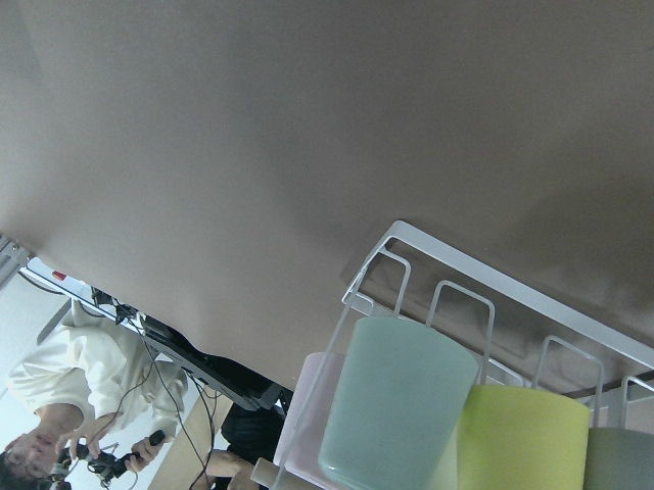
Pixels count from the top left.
Prompt: How far back from the lens is the point at (410, 88)?
A) 5 in
B) 2 in
C) 10 in
Response: C) 10 in

Prompt: How far back from the lens is the point at (243, 255)?
A) 53 in
B) 11 in
C) 19 in
D) 31 in
Response: C) 19 in

Prompt: How far back from the lens is the point at (33, 49)?
A) 6 in
B) 9 in
C) 21 in
D) 14 in
Response: D) 14 in

